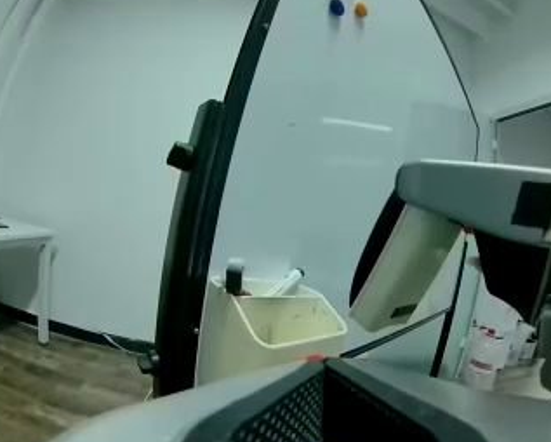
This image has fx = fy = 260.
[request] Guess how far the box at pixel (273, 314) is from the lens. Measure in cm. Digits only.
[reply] 25.0
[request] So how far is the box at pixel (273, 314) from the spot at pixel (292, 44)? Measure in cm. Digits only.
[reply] 31.4
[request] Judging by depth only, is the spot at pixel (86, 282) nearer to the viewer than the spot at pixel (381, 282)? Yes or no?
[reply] No.
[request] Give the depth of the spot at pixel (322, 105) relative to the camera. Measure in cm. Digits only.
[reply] 33.5
